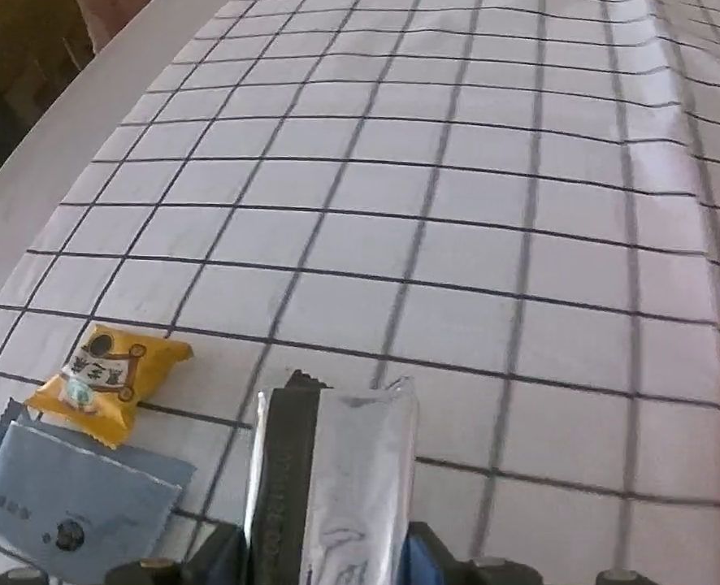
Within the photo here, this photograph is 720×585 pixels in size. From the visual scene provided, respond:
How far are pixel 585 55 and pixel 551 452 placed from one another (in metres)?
0.273

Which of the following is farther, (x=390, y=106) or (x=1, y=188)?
(x=1, y=188)

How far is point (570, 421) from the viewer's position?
0.650ft

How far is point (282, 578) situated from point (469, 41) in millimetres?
356

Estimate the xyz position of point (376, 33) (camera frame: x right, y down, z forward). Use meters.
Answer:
(0.013, -0.182, 0.397)

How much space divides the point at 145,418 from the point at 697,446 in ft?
0.678

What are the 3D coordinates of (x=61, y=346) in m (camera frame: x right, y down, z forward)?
(-0.138, 0.021, 0.257)

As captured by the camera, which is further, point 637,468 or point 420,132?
point 420,132

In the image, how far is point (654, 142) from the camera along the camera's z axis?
11.12 inches

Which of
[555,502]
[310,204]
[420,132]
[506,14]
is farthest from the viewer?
[506,14]

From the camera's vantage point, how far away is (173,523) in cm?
19.4

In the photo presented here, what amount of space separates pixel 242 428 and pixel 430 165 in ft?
0.520

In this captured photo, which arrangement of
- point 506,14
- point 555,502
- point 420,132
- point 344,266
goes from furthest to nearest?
point 506,14 → point 420,132 → point 344,266 → point 555,502

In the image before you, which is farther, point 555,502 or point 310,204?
point 310,204

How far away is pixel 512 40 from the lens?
1.218ft

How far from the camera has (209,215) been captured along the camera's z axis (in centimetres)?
29.6

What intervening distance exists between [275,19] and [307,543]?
0.425 metres

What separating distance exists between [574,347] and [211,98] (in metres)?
0.275

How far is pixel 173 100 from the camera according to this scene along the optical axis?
38.2 cm

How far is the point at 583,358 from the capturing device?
21.3 centimetres

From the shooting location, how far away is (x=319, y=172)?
11.93 inches

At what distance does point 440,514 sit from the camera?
0.184 metres

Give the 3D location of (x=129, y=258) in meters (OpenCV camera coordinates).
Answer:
(-0.113, -0.019, 0.286)
